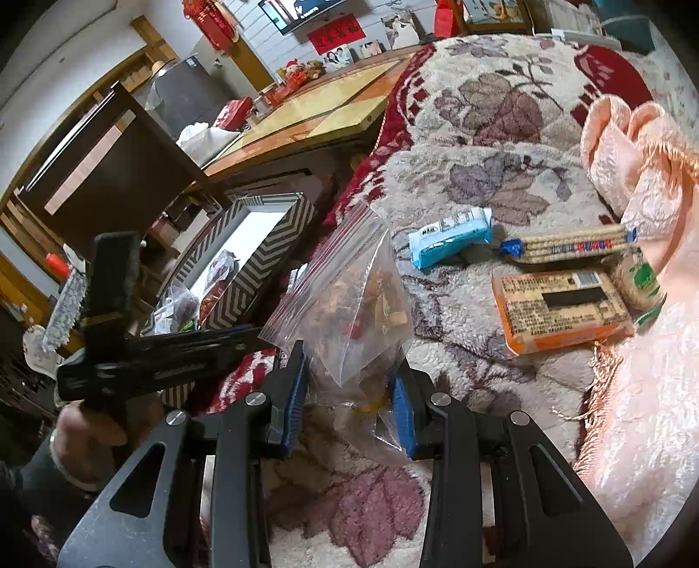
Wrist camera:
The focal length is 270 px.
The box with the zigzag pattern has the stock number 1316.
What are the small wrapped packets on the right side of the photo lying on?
They are lying on a thick blanket with a floral pattern.
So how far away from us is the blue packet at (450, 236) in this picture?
21.0 centimetres
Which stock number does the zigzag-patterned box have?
The zigzag-patterned box has the stock number 1316.
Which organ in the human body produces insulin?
The pancreas produces insulin.
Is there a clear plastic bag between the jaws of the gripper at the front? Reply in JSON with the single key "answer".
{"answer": "yes"}
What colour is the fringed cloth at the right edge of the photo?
The fringed cloth is peach pink.
